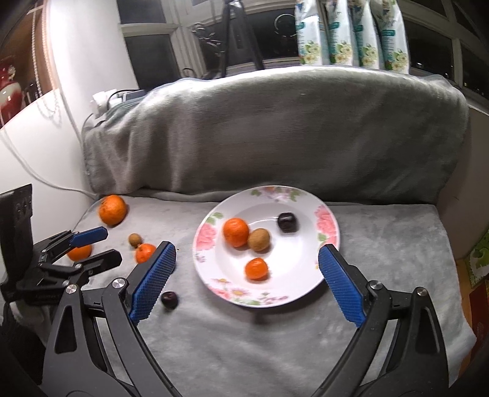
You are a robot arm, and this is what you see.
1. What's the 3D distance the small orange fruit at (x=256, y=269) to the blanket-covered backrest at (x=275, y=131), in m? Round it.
0.17m.
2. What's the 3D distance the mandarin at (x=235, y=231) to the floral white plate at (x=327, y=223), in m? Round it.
0.11m.
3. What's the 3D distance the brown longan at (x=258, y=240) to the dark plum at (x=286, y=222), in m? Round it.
0.04m.
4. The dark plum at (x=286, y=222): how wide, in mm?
26mm.
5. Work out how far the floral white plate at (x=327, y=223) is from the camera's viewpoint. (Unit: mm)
212mm.
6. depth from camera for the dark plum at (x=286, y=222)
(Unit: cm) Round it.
24cm.
